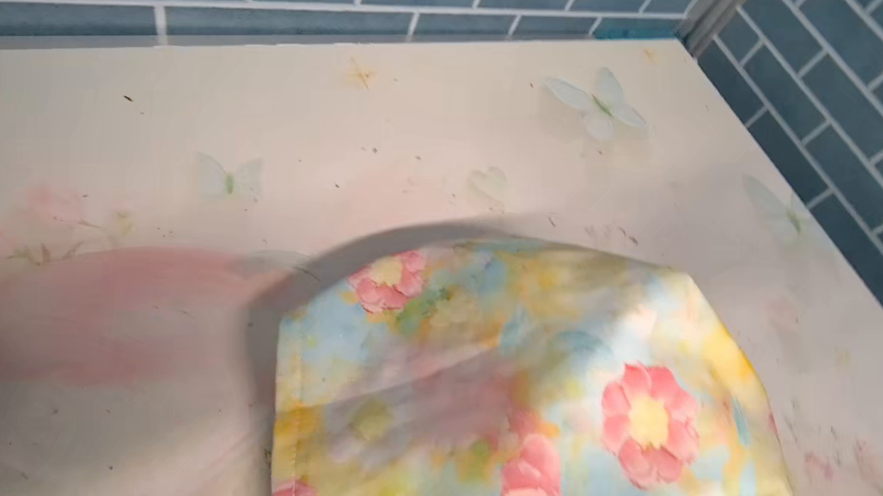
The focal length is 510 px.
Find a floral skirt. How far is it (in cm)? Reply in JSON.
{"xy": [526, 469], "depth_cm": 21.3}
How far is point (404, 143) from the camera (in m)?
0.398
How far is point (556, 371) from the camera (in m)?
0.226
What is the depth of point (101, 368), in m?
0.255
